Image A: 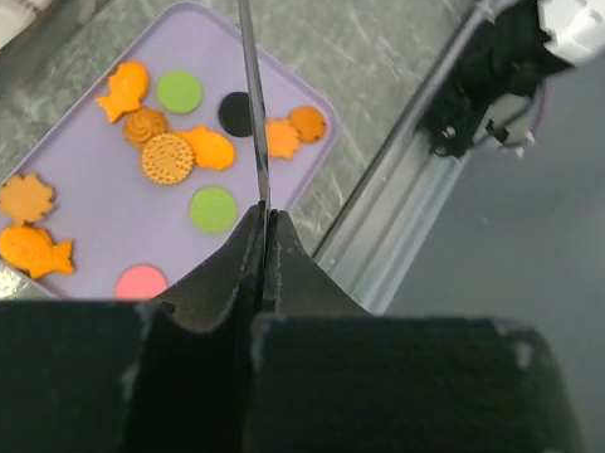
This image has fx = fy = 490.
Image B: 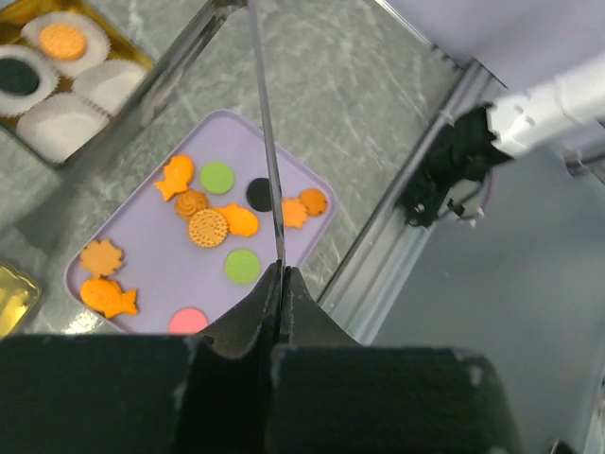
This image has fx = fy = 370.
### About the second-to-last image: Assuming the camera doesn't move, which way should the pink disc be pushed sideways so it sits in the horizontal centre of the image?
Right.

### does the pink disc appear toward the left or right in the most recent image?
Left.

